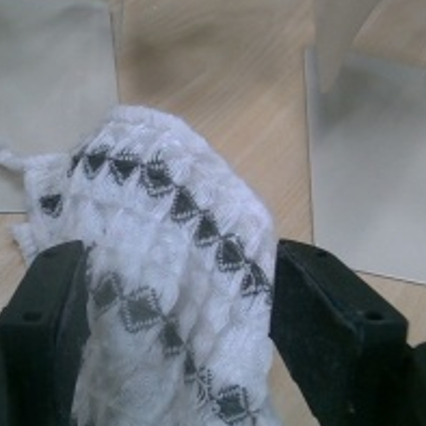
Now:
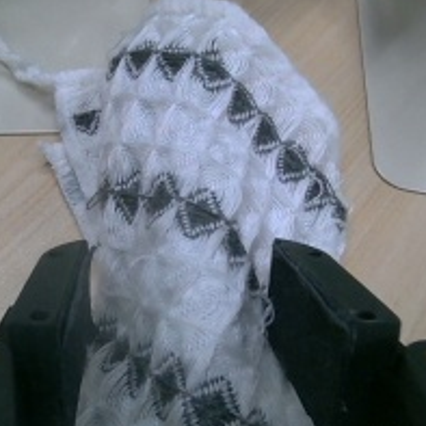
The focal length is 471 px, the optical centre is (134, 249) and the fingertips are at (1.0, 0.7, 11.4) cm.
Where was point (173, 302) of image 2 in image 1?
[113, 392]
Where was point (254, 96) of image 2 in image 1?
[195, 197]
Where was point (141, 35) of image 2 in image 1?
[98, 139]
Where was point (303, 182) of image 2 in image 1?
[239, 273]
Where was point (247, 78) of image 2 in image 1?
[190, 181]
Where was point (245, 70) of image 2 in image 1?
[187, 175]
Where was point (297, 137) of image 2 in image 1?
[235, 230]
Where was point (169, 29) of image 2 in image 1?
[122, 136]
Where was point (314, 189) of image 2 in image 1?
[249, 279]
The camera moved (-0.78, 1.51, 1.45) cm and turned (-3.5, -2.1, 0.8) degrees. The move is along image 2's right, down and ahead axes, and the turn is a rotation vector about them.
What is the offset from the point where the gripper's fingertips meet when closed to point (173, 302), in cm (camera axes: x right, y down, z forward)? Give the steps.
In image 1: (113, 392)
Lens distortion: small
Without the rotation = (113, 392) rotated by (3.5, 2.1, -0.8) degrees = (132, 361)
Shift in y = 361 - 302 = 59 px
Pixels from centre = 361 - 249 = 112 px
Depth = (focal length * move down - pixels from centre * move ahead) / shift = (471 * 1.51 - 112 * 1.45) / 59 = (711.21 - 162.4) / 59 = 548.81 / 59 = 9.3 cm
Right of the camera = (x - centre x) * depth / focal length = (173 - 134) * 9.3 / 471 = 0.8 cm
Down from the camera = (y - centre y) * depth / focal length = (302 - 249) * 9.3 / 471 = 1.0 cm
From the fingertips = (right, down, depth) - fingertips = (0.8, 1.0, 9.3) - (1.0, 0.7, 11.4) = (-0.2, 0.3, -2.1) cm
Would the fingertips close on that exact spot? yes
